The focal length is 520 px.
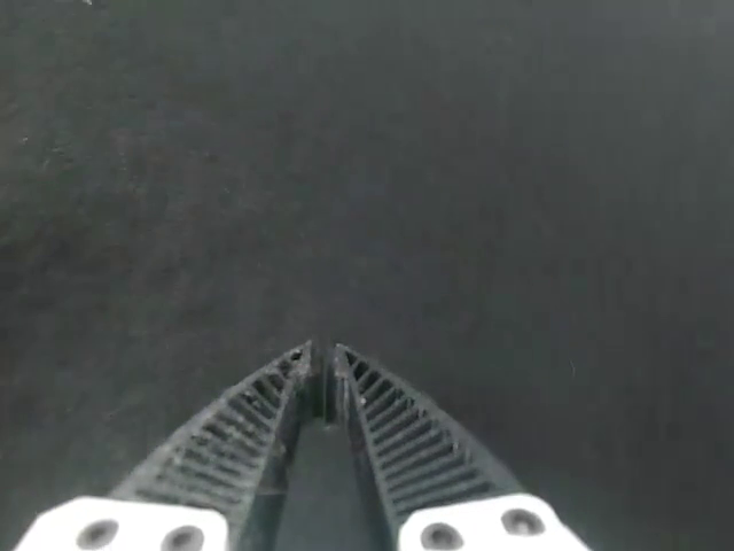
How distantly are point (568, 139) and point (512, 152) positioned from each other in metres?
0.028

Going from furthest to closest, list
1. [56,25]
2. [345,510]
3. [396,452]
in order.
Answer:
[56,25]
[345,510]
[396,452]

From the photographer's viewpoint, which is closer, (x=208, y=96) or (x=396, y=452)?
(x=396, y=452)

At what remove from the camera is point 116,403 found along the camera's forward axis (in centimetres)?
16.6

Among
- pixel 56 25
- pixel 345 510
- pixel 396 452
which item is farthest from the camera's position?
pixel 56 25

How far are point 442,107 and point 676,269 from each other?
0.117 m

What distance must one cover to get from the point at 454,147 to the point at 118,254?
139 mm

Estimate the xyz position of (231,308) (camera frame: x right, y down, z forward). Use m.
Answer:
(-0.045, 0.014, 0.183)

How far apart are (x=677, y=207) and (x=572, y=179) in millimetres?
46

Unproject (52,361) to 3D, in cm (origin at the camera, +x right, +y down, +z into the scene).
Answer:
(-10.0, 3.0, 16.9)

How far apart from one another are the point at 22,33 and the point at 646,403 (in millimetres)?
289

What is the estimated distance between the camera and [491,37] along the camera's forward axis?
25.0 cm

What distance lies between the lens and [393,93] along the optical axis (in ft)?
0.755

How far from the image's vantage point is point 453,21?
25.2cm

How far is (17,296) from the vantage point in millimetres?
176

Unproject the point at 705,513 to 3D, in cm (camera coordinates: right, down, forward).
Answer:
(11.5, 8.1, 17.2)

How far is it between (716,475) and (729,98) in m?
0.181

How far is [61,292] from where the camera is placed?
0.179m

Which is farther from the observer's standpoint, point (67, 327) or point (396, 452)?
point (67, 327)

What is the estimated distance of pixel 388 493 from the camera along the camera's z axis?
0.282 ft

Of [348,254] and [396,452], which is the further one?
[348,254]

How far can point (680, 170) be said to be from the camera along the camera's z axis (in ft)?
0.756

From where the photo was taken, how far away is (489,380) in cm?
18.2
